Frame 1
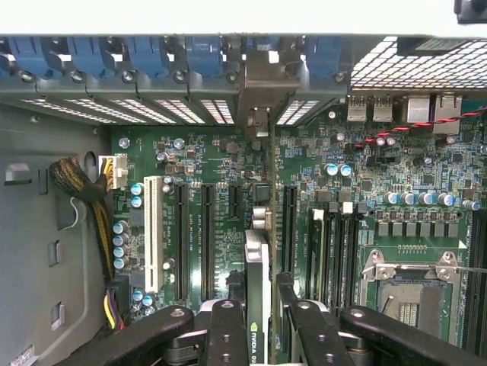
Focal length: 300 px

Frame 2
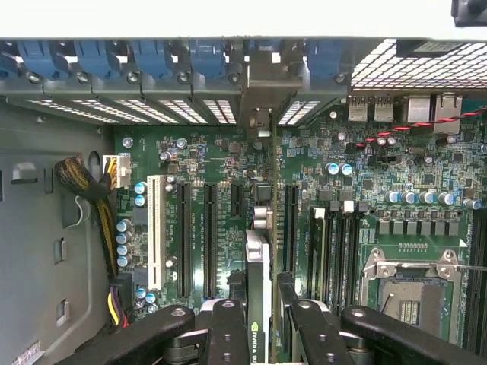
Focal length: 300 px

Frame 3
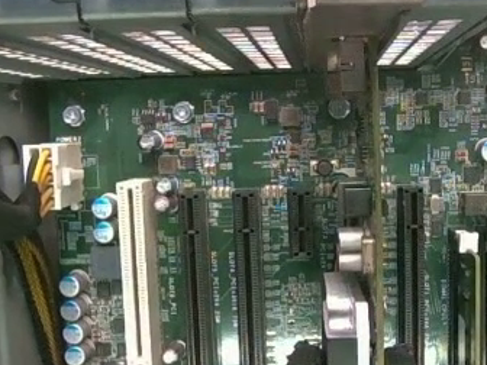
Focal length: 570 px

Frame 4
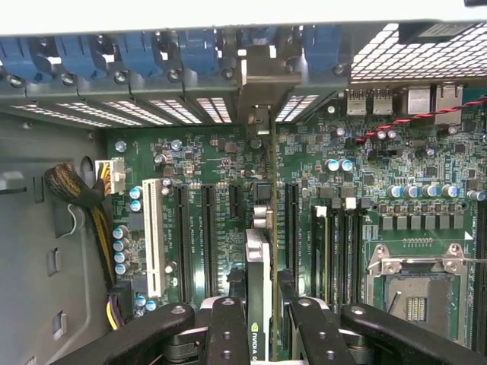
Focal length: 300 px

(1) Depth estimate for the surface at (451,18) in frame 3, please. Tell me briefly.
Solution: Around 11.6 cm.
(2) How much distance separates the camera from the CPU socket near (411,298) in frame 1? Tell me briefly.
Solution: Estimated at 23.0 cm.
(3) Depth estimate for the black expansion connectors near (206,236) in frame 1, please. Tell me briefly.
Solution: 23.1 cm from the camera.
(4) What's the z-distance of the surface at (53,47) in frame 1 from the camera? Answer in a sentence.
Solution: That's 10.8 cm.
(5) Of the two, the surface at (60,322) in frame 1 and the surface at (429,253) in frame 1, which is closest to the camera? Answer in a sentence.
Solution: The surface at (60,322) in frame 1 is nearer.
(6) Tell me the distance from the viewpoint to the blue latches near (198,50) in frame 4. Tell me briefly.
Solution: Estimated at 9.9 cm.
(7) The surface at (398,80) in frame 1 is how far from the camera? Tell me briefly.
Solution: Roughly 16.9 cm.
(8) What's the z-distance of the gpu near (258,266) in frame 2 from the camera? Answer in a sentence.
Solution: Its depth is about 13.5 cm.
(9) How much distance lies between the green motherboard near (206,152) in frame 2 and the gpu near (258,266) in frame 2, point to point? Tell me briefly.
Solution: Looks like 11.8 cm.
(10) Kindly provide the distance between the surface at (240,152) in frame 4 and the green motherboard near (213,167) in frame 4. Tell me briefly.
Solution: About 2.3 cm, straight-line.
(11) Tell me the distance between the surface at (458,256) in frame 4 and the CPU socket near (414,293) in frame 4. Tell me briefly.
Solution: ~4.4 cm
